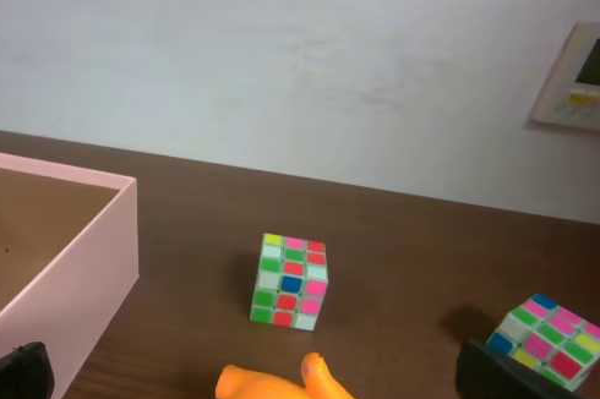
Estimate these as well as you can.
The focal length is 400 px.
<question>What is the longest dimension of the cube located at column 292, row 280?</question>
<answer>77 mm</answer>
<question>I'd like to know the width of the cube located at column 292, row 280.</question>
<answer>55 mm</answer>
<question>depth from camera for the cube located at column 292, row 280</question>
<answer>315 mm</answer>
